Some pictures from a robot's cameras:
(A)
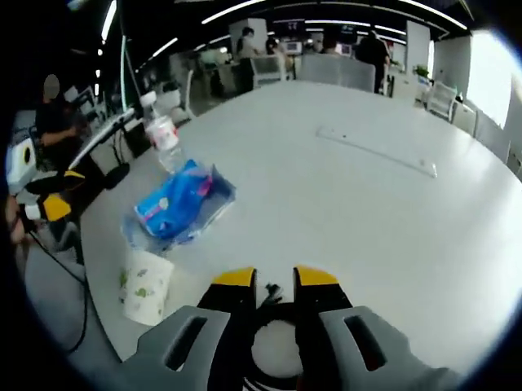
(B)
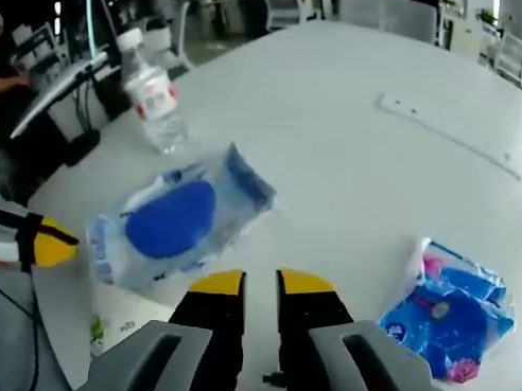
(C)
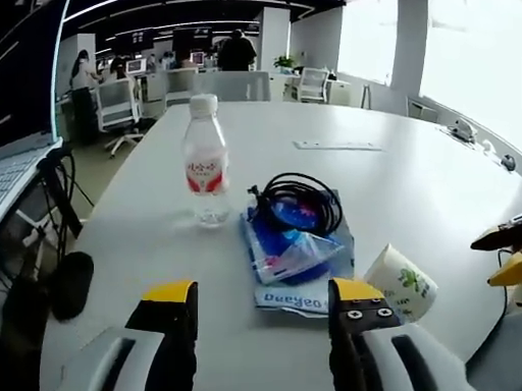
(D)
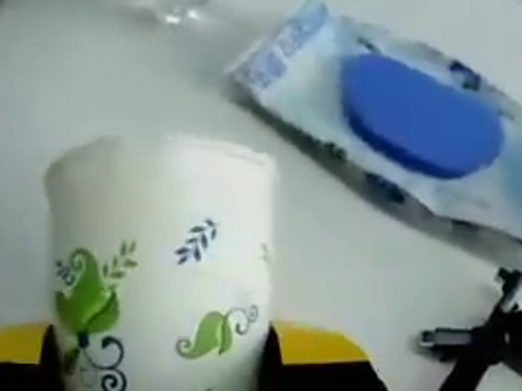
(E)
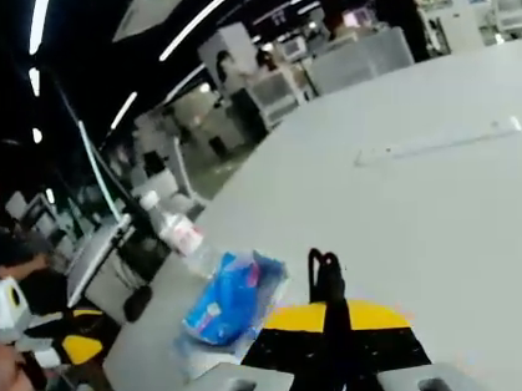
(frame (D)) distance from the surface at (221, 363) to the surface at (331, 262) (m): 0.108
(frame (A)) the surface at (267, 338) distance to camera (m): 0.124
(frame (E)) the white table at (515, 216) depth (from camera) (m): 0.176
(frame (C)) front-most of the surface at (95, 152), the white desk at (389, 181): white desk at (389, 181)
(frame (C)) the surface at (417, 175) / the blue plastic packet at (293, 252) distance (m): 0.477
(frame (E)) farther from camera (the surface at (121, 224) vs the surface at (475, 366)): surface at (121, 224)
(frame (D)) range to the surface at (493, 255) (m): 0.189
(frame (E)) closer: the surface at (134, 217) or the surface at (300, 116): surface at (134, 217)
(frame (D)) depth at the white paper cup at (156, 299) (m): 0.084
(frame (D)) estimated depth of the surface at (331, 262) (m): 0.188
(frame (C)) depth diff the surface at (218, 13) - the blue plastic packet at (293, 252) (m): 4.139
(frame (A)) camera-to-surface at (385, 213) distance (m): 0.206
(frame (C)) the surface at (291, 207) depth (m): 0.318
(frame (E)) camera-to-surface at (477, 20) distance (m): 1.665
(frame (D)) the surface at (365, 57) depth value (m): 0.253
